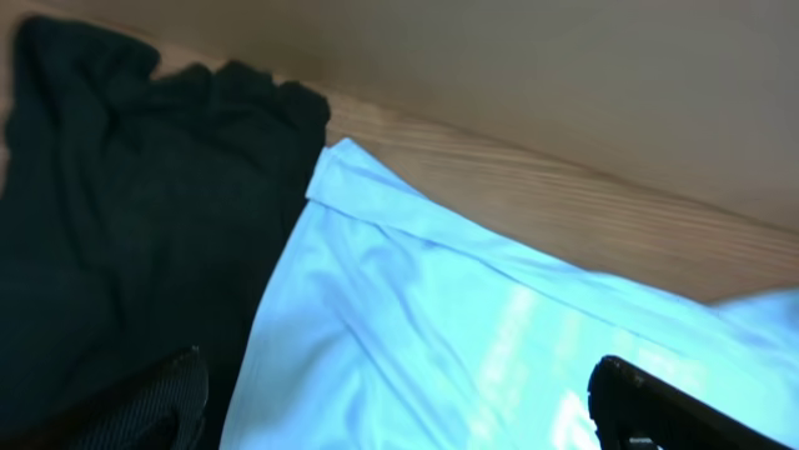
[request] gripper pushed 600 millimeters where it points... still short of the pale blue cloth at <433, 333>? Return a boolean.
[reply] False
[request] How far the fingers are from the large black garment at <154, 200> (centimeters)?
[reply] Approximately 35.4 centimeters.
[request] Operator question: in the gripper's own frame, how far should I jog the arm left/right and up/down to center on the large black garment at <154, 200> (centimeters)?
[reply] To line the gripper up with the large black garment at <154, 200> in its own frame, it should move 22.4 centimeters left and 6.8 centimeters down.
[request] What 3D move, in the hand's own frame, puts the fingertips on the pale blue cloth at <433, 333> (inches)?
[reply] In the gripper's own frame, the offset from the fingertips to the pale blue cloth at <433, 333> is 1.3 inches right, 8.1 inches down and 9.9 inches forward.
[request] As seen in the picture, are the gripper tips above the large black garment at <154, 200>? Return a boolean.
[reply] False.
